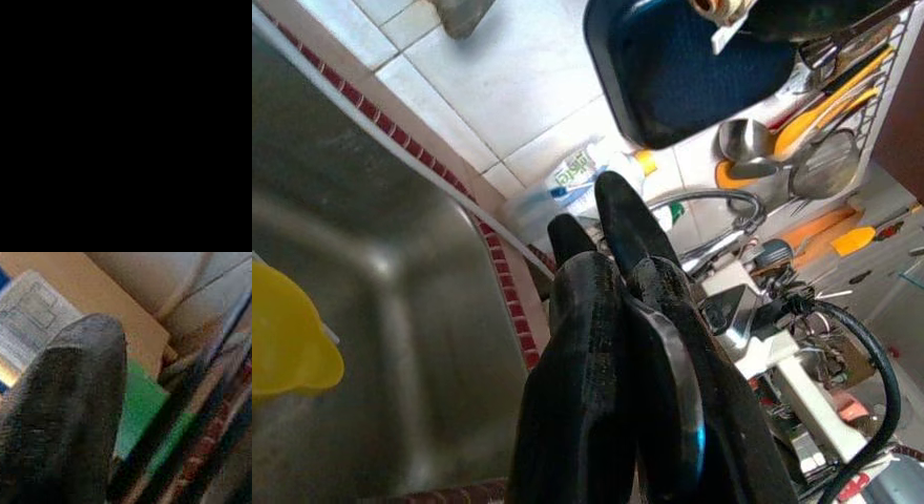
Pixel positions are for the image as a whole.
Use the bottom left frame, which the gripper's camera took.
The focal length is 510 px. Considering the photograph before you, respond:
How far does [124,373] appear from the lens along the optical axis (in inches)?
3.73

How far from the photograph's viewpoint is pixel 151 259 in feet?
1.564

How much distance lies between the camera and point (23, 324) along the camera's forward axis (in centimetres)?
32.7

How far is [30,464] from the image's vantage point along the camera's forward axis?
0.064m

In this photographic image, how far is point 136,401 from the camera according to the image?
1.163ft

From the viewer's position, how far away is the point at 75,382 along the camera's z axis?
7.5 cm

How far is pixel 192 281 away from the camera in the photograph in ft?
1.523

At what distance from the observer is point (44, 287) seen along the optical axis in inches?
13.26

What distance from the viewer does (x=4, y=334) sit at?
1.082 ft
